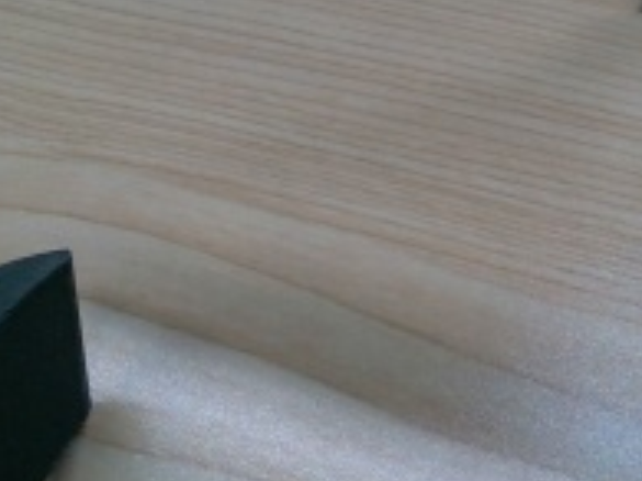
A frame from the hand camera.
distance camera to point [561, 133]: 148 mm
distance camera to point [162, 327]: 124 mm
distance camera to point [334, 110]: 154 mm
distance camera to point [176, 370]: 119 mm
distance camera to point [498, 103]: 153 mm
